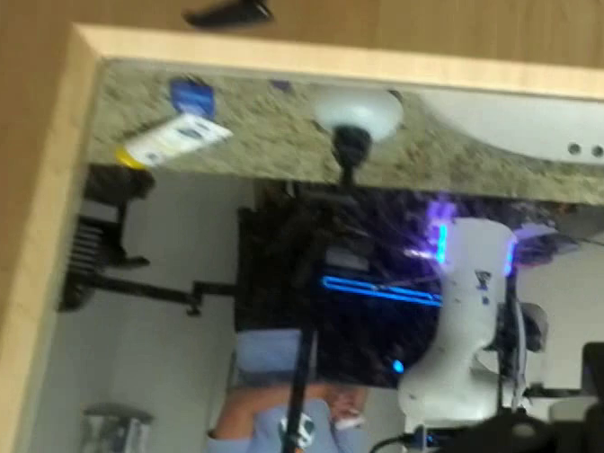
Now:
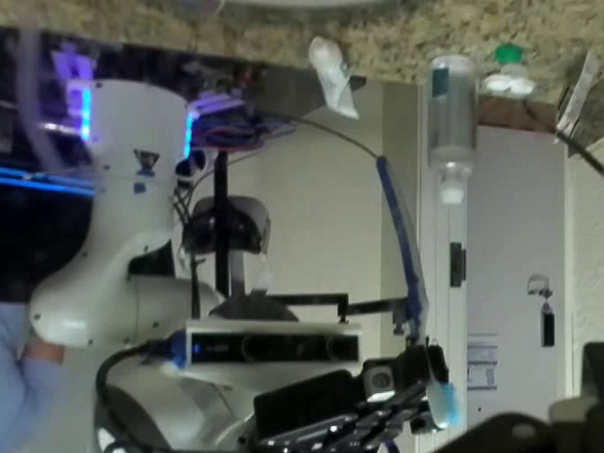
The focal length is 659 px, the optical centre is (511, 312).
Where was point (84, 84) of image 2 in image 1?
[443, 221]
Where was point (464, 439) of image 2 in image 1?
on the gripper
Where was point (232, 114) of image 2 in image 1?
[536, 238]
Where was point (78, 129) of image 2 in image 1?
[435, 255]
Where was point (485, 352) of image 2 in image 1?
out of view
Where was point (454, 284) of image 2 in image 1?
out of view
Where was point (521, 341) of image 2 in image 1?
out of view
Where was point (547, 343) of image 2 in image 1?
out of view
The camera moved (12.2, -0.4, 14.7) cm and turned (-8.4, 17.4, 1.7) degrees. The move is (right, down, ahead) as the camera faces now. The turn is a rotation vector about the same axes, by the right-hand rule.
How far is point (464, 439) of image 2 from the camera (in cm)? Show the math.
In image 1: it moves with the camera, so can't triangulate
Depth ≈ 11.6 cm
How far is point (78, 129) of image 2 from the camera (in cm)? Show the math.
In image 1: (435, 255)
Lens distortion: small
Without the rotation = (435, 255) rotated by (8.4, -17.4, -1.7) degrees = (209, 151)
Disparity in x = 209 - 78 = 131 px
Pixels from centre = 209 - 511 = -302 px
Depth = (focal length * move right - pixels from centre * move ahead) / disparity = (659 * 12.2 - (-302) * 14.7) / 131 = (8039.8 - (-4439.4)) / 131 = 12479.2 / 131 = 95.3 cm
